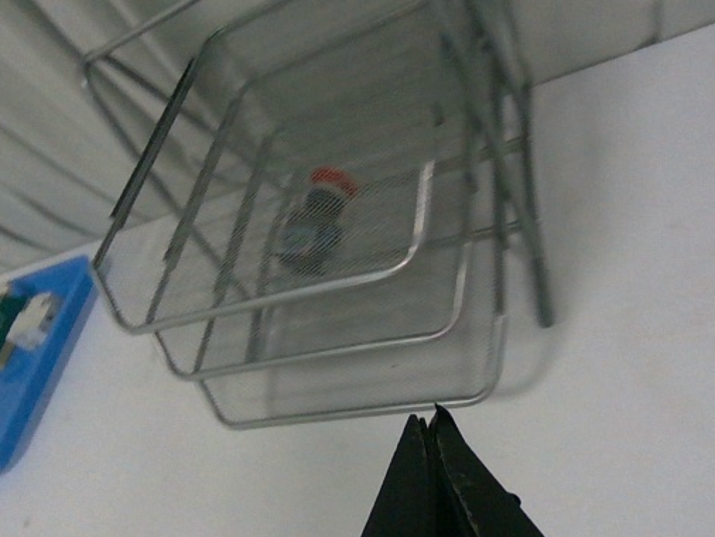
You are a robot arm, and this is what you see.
Where along the depth axis is point (168, 47), counting from the camera in m? No need to be exact.
0.55 m

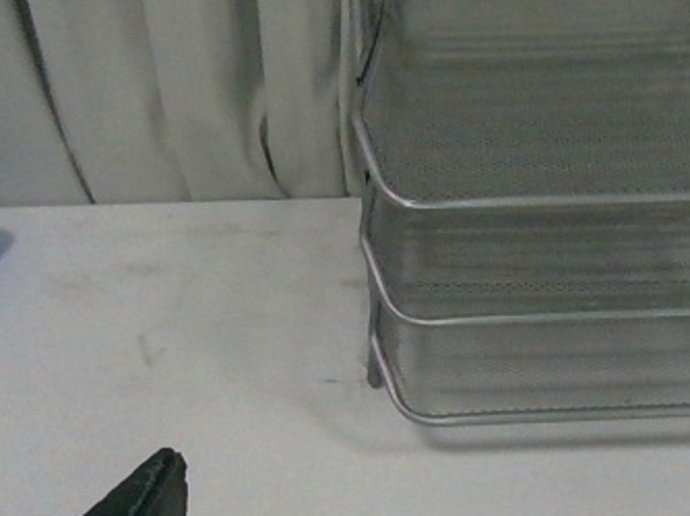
Where along the depth axis is point (110, 69), counting from the camera in m? No need to be exact.
0.70 m

